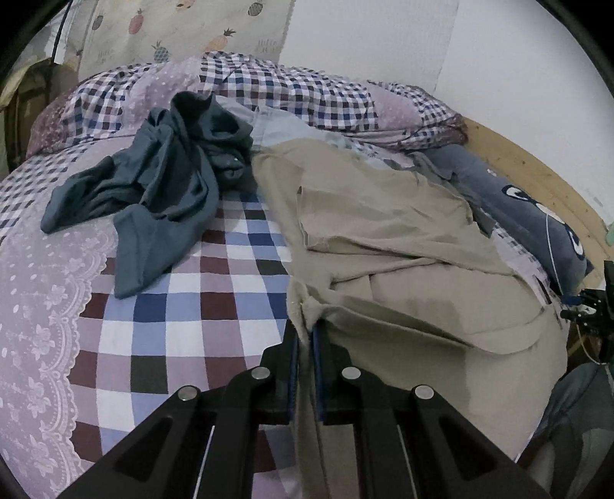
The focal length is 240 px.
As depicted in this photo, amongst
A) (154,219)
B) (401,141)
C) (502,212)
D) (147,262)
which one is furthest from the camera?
(401,141)

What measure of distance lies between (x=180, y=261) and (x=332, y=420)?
17.2 centimetres

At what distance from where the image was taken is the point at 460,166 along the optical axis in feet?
2.77

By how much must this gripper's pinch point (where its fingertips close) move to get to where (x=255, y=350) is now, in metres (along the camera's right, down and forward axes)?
(-0.029, 0.018, 0.009)

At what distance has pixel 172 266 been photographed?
17.5 centimetres

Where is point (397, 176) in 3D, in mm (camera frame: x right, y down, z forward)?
(199, -188, 444)

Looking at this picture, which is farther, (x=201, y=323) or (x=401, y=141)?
(x=401, y=141)

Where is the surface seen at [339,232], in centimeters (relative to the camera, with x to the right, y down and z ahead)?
(3.9, -3.6, 24.7)

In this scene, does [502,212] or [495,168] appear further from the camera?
[495,168]

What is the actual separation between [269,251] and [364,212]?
0.453ft

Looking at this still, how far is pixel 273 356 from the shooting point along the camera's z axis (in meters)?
0.09

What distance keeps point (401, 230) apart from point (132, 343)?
0.32 meters

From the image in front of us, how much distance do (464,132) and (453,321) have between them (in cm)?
126.6

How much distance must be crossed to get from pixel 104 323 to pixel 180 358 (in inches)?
2.58

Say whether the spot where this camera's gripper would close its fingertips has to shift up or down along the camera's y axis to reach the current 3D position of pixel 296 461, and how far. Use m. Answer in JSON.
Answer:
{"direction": "down", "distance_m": 0.069}

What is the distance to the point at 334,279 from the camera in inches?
7.92

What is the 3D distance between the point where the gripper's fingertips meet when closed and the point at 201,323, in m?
0.07

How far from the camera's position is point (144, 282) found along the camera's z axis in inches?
5.96

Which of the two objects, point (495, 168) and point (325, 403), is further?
point (495, 168)

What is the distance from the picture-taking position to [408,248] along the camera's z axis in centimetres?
26.2

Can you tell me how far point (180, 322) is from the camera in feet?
0.46

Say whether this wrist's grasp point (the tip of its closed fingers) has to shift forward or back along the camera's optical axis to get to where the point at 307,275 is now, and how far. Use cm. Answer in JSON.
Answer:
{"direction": "forward", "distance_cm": 6.8}

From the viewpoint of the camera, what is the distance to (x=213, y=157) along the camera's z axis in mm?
261

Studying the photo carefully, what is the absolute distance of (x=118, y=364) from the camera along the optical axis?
103mm

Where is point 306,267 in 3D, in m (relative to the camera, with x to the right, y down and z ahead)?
(0.004, 0.002, 0.207)

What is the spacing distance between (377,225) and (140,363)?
0.28 meters

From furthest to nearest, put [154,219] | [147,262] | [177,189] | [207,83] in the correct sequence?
[207,83] > [177,189] > [154,219] > [147,262]
